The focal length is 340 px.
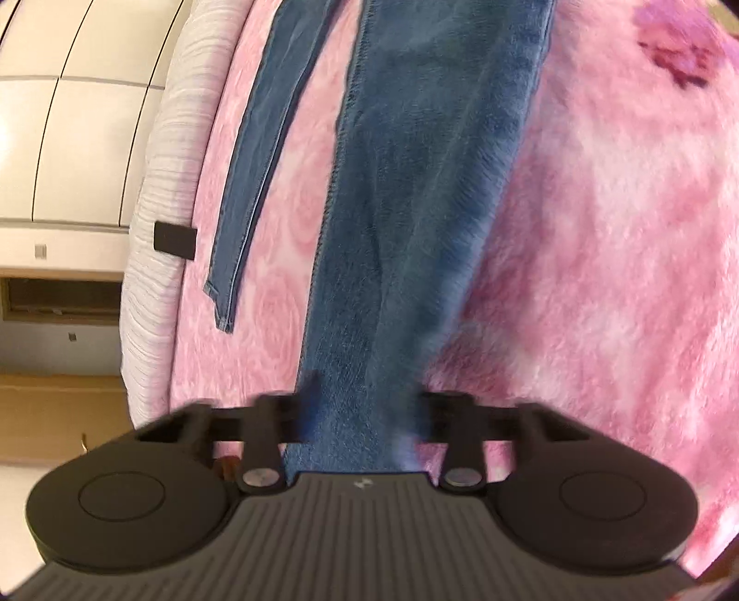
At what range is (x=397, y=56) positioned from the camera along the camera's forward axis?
179 millimetres

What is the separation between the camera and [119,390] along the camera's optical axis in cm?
211.0

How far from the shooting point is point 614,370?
0.094 metres

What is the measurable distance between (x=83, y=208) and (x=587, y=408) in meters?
2.689

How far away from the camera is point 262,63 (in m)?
0.426

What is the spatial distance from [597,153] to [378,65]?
0.162 metres

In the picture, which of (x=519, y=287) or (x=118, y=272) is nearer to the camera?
(x=519, y=287)

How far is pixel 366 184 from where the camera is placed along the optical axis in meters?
0.195

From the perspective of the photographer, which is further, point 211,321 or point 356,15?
point 211,321

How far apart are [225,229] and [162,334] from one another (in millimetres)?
423

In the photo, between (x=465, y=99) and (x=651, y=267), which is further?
(x=465, y=99)

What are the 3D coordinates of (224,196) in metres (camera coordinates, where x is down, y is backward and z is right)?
(-0.166, -0.507, -0.227)

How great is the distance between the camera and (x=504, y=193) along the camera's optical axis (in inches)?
5.01

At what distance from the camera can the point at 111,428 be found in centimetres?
165.9

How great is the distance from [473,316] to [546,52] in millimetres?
123

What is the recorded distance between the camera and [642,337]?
8.7 cm

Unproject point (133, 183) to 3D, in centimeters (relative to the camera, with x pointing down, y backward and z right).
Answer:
(-78.8, -186.4, -157.7)

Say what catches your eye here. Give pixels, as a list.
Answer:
- jeans (416, 208)
